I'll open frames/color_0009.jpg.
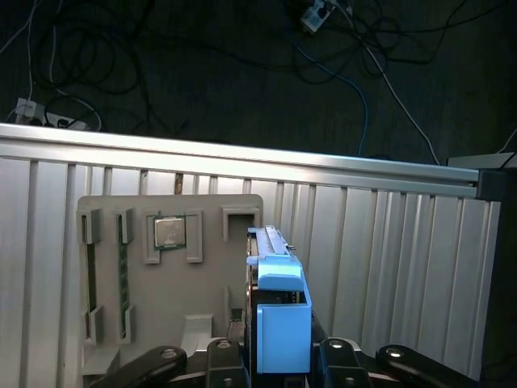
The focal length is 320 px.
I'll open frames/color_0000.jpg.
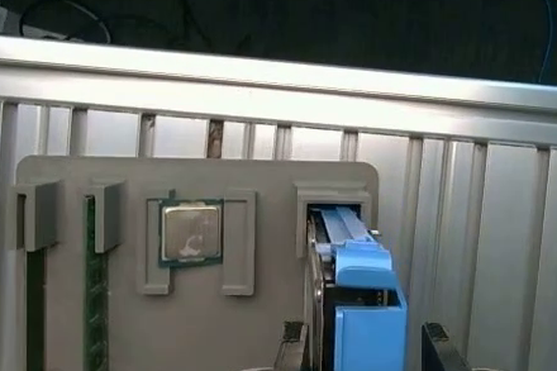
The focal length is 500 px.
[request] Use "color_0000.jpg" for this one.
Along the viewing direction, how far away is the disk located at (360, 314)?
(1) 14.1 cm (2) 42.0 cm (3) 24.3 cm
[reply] (1) 14.1 cm
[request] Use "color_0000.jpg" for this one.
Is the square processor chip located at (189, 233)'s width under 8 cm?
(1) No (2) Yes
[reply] (2) Yes
